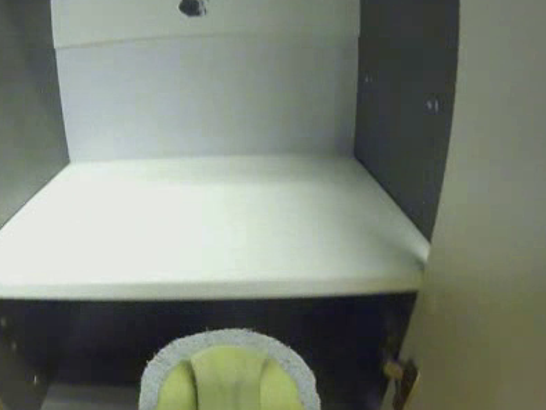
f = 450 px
What's the distance from my viewpoint to the point at (26, 40), in cm? Answer: ~39 cm
depth of the point at (400, 211)
(in cm) Answer: ~39 cm
How much is the distance from the shelf at pixel (196, 230) to the point at (400, 211), in cm? Answer: ~18 cm
Which one is more distant from the lens: the point at (228, 135) or the shelf at pixel (196, 230)? Answer: the point at (228, 135)
